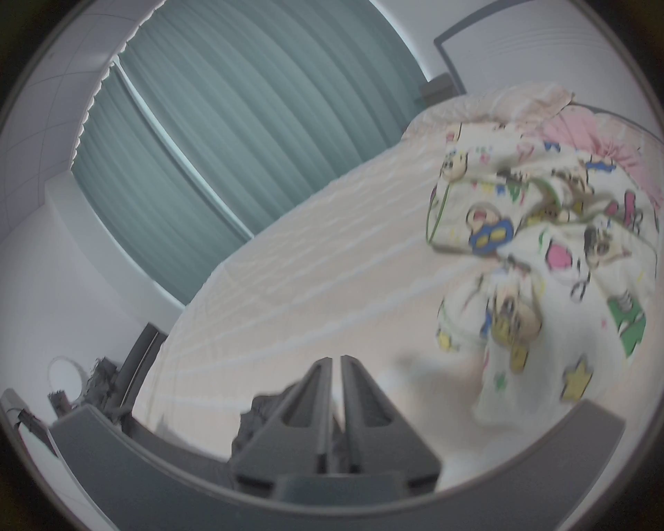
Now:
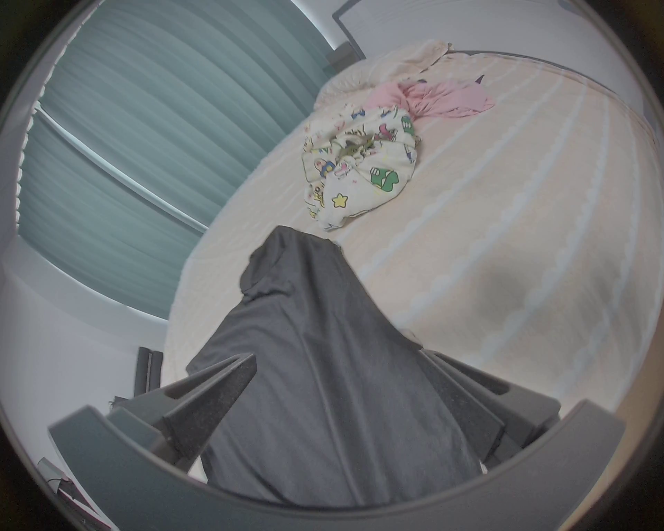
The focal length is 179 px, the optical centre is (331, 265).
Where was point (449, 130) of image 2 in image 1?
out of view
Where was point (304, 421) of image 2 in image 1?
out of view
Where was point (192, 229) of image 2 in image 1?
[236, 233]
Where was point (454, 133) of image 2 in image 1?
out of view
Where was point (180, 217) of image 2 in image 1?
[228, 217]
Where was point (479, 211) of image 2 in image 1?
out of view
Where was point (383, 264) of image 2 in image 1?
out of view
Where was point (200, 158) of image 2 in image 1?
[265, 162]
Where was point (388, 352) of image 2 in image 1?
out of view
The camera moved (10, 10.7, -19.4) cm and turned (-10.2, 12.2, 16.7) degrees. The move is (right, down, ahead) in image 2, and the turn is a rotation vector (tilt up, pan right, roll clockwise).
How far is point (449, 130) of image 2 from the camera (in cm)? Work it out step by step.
Match in image 1: out of view, so can't triangulate
Depth ~ 23.8 cm
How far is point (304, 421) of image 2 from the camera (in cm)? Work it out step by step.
Match in image 1: out of view, so can't triangulate
Depth ~ 17.4 cm
